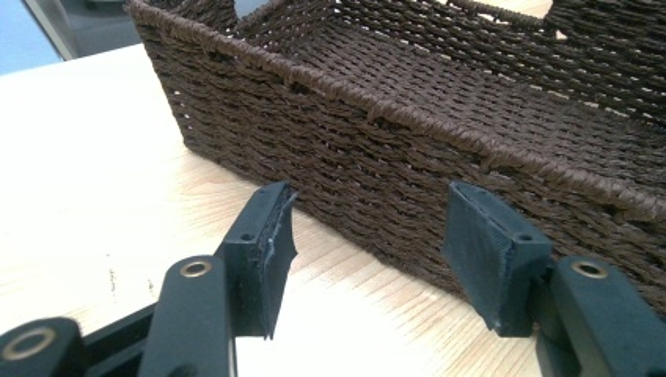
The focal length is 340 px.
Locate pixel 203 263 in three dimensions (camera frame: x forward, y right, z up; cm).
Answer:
(6.9, -2.6, -1.5)

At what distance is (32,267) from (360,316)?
0.713 feet

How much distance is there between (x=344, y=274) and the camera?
229 mm

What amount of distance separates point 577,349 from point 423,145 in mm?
125

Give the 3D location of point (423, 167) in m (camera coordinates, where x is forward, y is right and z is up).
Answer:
(0.177, 0.047, 0.011)

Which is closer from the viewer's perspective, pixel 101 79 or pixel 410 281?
pixel 410 281

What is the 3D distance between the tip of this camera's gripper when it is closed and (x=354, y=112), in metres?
0.081

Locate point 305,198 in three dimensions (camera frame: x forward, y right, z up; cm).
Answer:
(24.5, -2.0, -0.7)

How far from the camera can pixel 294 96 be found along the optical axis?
7.55 inches

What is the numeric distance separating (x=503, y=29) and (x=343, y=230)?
0.902ft

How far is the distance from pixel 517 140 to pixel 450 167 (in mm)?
174

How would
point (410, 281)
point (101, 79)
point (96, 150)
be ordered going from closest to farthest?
point (410, 281) < point (96, 150) < point (101, 79)

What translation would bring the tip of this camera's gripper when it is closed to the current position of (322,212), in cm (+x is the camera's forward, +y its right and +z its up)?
(13.0, -1.7, -1.0)

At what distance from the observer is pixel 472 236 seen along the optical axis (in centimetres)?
8.4

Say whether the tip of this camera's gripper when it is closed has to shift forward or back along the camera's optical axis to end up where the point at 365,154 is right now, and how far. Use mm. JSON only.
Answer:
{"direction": "forward", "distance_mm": 78}

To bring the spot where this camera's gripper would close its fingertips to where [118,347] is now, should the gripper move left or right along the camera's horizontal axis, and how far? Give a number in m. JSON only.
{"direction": "left", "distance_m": 0.049}

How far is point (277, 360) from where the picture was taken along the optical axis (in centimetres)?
19.5

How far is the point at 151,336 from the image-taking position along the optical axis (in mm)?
52

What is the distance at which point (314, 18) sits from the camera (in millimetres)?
385

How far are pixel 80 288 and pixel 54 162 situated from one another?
0.126 metres

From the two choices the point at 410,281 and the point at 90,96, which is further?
the point at 90,96

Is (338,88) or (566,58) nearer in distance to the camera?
(338,88)

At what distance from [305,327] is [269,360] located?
0.089ft

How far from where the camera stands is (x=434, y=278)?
0.726 ft

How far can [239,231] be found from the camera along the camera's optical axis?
0.075 m

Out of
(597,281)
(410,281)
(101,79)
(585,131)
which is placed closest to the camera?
(597,281)

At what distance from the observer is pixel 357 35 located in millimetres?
400
